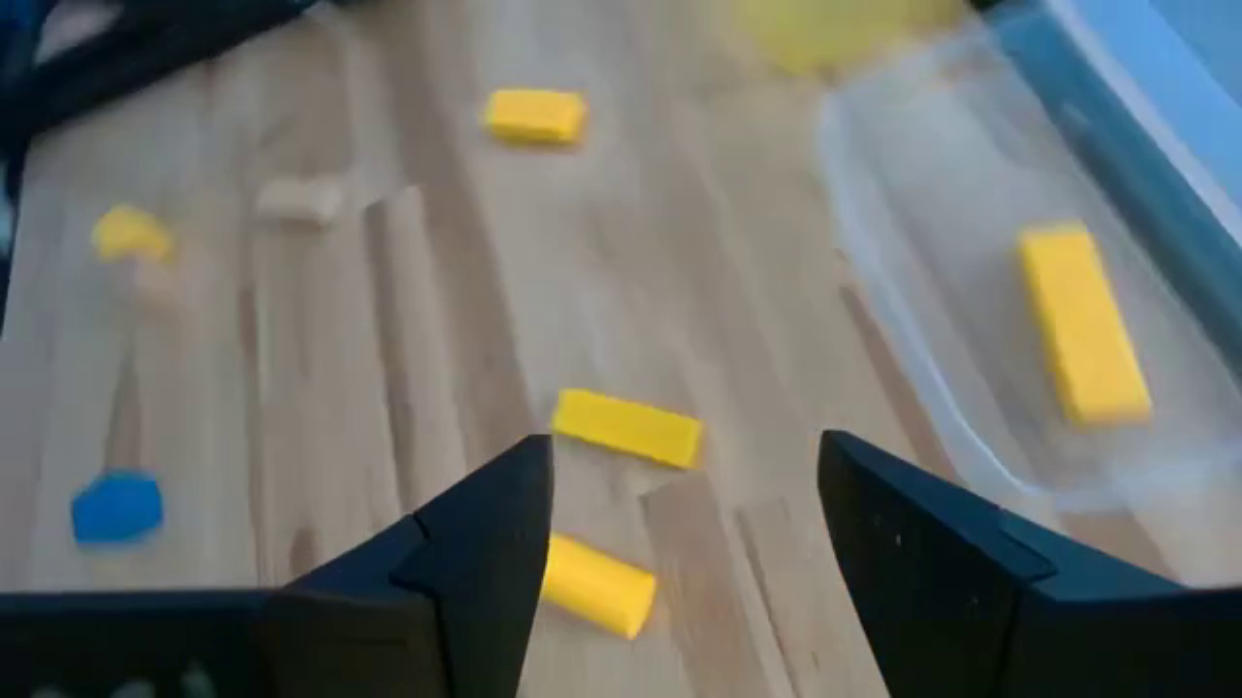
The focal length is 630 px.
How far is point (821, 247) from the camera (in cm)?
34.6
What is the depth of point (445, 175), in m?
0.430
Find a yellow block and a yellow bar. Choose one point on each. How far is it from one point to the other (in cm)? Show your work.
Yellow block: pixel (1093, 361), depth ≈ 27.4 cm
Yellow bar: pixel (596, 588), depth ≈ 29.0 cm
Gap across the image ≈ 24.2 cm
Depth gap = 29.0 − 27.4 = 1.6 cm
Straight-line distance = √(gap across the image² + depth gap²) = √(24.2² + 1.6²) = 24.3 cm
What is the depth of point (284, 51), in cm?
52.0
